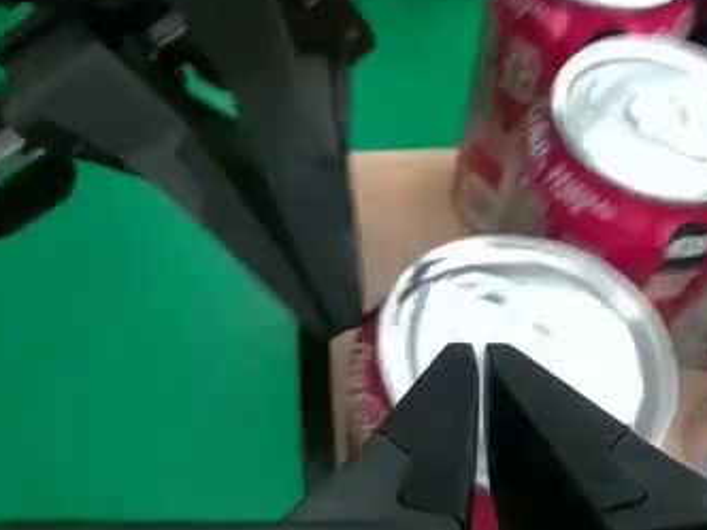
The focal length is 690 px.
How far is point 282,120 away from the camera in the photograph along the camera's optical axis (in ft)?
0.489

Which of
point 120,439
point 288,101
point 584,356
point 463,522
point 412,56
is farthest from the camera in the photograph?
point 412,56

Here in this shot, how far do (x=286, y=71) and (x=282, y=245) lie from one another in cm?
3.7

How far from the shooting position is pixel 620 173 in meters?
0.154

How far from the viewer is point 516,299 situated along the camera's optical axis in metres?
0.123

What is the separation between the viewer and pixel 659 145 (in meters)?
0.158

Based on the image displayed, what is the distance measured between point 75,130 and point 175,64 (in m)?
0.030

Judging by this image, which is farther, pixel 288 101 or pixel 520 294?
pixel 288 101

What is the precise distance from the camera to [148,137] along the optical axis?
0.508ft

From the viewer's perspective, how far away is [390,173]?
30.8 centimetres

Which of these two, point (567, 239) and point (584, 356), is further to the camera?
point (567, 239)

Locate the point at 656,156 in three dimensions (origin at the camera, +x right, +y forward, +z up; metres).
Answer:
(0.072, 0.157, 0.026)

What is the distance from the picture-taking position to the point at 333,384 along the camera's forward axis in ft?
0.733

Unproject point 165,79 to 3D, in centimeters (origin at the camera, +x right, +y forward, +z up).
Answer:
(-4.2, 16.2, 4.2)

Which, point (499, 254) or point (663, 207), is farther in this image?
point (663, 207)

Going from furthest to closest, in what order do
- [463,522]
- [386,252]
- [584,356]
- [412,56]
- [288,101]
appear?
[412,56]
[386,252]
[288,101]
[584,356]
[463,522]

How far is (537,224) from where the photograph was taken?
17.2 cm

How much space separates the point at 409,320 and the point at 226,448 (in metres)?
0.296

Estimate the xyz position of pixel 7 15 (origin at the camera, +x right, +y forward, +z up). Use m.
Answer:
(-0.271, 0.572, 0.197)

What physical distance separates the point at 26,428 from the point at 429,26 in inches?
16.40

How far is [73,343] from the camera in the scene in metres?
0.424

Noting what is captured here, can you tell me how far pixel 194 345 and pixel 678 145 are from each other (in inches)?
12.75

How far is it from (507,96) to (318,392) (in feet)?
0.366
